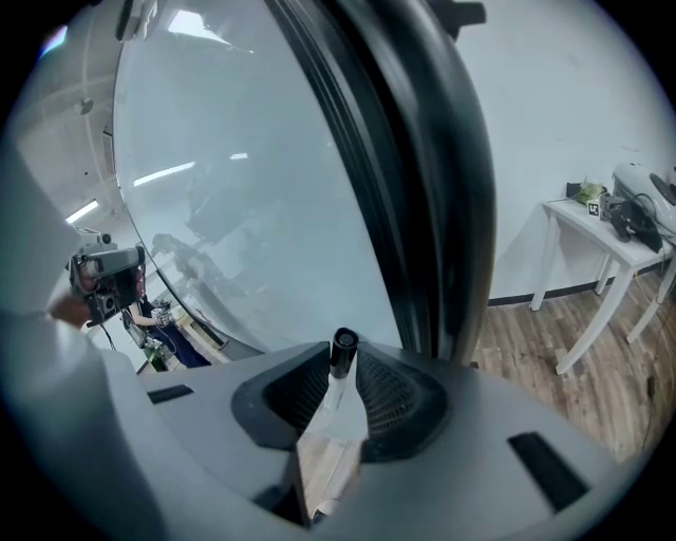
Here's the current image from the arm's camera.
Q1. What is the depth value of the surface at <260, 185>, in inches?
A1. 2.8in

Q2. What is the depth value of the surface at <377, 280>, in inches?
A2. 3.1in

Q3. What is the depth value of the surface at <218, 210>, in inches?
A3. 3.8in

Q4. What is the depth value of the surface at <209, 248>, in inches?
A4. 5.4in

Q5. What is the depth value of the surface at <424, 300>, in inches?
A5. 2.7in

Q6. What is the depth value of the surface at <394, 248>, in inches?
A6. 2.4in

